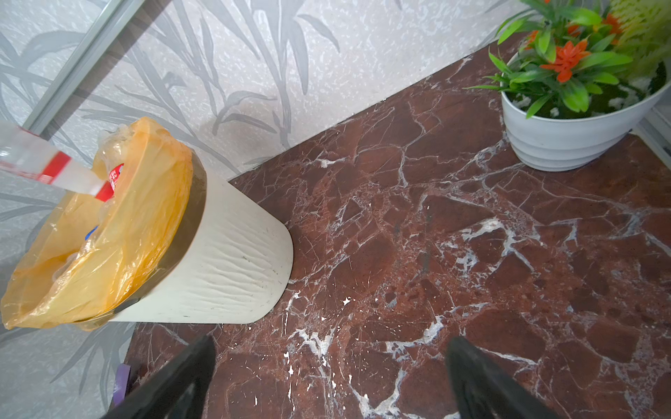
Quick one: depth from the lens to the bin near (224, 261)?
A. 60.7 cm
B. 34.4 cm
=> B
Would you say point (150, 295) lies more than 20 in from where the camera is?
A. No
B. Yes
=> A
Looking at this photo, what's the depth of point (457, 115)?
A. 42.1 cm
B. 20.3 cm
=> A
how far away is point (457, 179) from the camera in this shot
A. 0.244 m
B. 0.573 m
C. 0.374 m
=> C
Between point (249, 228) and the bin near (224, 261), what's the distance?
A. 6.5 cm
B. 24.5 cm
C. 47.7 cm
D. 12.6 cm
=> A
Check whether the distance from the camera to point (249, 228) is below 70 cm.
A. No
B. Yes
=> B
